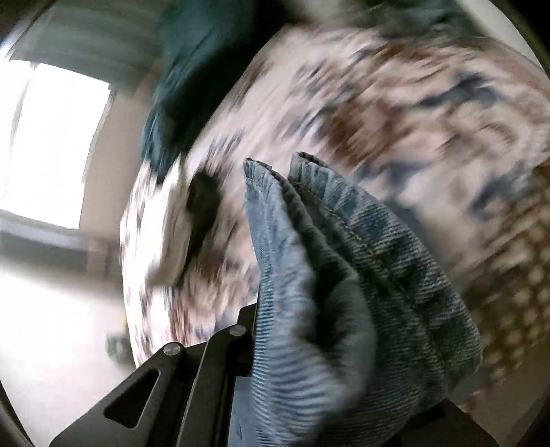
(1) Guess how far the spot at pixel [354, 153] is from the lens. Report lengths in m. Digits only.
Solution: 0.253
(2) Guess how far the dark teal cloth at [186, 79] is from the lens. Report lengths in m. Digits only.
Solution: 0.565
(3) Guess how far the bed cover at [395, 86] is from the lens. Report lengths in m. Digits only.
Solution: 0.219
